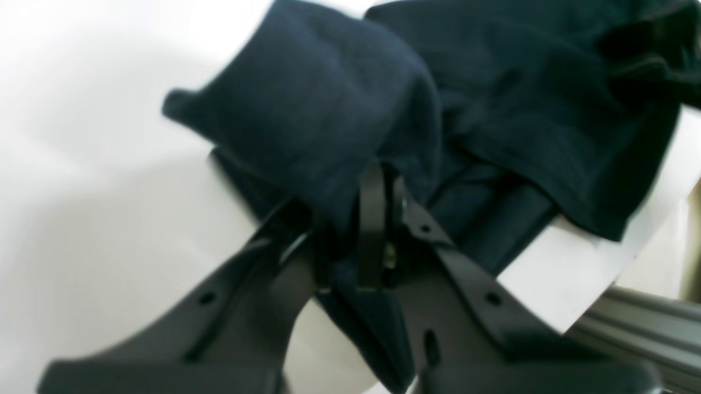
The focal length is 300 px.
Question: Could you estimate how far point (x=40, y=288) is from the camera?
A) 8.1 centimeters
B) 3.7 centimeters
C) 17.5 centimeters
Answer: C

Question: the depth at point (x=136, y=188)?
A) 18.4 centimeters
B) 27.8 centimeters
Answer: A

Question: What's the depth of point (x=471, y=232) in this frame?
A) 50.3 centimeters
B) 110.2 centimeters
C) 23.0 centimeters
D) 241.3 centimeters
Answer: C

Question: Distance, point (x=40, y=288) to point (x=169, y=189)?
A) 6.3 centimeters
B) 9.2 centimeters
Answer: B

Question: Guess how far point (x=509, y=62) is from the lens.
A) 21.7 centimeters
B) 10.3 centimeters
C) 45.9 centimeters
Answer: A

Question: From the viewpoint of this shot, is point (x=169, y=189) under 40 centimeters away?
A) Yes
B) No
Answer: A

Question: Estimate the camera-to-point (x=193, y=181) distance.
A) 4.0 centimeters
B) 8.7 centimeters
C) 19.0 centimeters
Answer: C

